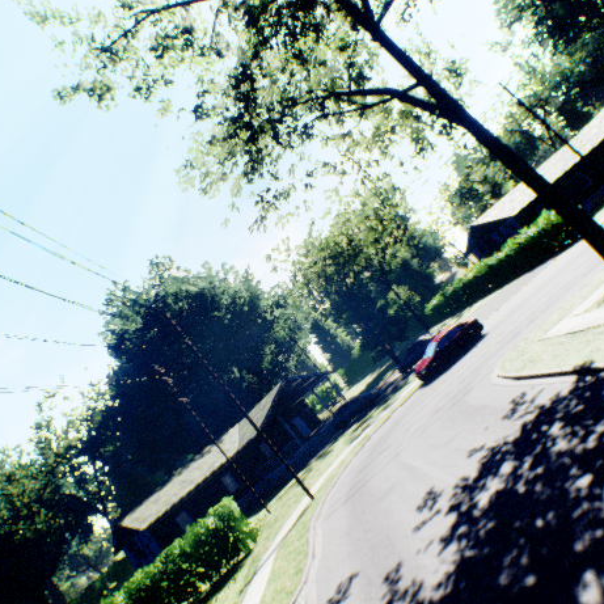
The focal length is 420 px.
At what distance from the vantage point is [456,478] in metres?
10.4

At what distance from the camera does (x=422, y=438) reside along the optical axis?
15701 mm

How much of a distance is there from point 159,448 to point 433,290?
53.2 meters

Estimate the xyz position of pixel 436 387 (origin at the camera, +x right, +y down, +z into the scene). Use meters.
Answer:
(6.99, 4.56, 22.17)

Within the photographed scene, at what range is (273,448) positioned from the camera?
1996 cm

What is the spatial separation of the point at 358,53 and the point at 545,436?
15945mm

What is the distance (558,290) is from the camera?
70.4 feet

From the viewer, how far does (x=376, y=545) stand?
10.2 meters

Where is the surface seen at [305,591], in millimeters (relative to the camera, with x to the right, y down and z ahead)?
(89, 7833, 10770)

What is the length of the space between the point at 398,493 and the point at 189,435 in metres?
39.7

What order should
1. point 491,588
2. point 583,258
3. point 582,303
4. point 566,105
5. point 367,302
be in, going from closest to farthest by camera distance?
1. point 491,588
2. point 582,303
3. point 583,258
4. point 367,302
5. point 566,105

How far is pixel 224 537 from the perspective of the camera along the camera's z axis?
19.7 m

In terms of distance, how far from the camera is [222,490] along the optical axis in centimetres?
3460

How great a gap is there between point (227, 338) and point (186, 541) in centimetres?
4145

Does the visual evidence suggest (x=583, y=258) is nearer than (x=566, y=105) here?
Yes

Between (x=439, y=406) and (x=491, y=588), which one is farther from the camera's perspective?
(x=439, y=406)

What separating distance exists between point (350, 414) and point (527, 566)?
93.8 feet

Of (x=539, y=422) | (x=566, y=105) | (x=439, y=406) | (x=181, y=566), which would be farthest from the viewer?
(x=566, y=105)

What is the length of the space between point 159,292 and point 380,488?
48.9 meters

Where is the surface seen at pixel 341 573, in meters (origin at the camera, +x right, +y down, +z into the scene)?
(0.98, 6.92, 10.24)

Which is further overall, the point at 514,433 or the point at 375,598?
the point at 514,433

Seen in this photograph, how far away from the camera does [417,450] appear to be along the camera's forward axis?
1489 centimetres

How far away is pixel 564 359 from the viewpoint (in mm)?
12173
